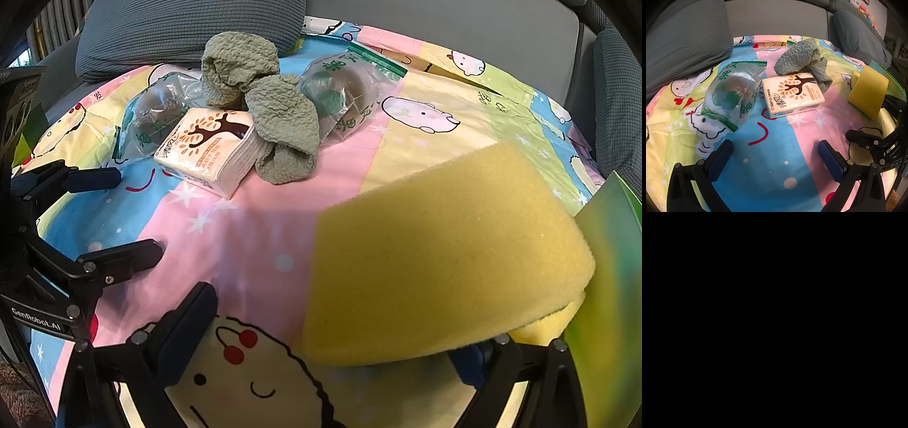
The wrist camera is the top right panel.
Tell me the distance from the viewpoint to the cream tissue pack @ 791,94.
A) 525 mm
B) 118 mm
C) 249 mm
B) 118 mm
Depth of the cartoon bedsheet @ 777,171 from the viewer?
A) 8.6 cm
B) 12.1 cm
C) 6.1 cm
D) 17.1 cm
A) 8.6 cm
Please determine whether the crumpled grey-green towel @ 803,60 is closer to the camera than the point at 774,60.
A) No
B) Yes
B) Yes
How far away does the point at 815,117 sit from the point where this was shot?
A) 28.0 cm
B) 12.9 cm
B) 12.9 cm
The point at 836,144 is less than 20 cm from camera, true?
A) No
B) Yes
B) Yes
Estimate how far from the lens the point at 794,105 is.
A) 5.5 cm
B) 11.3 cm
B) 11.3 cm
